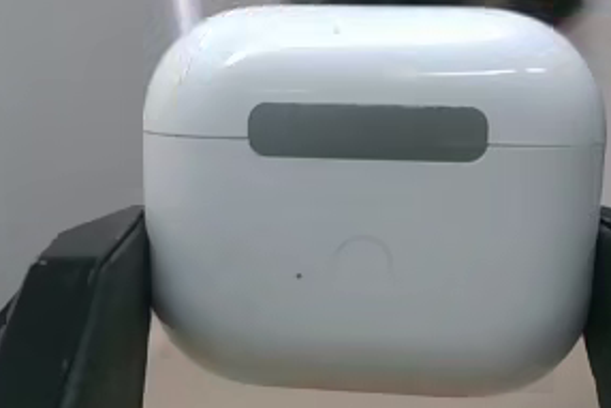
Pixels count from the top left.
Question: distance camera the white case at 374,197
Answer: 8.9 centimetres.

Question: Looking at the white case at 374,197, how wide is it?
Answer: 4.9 centimetres.

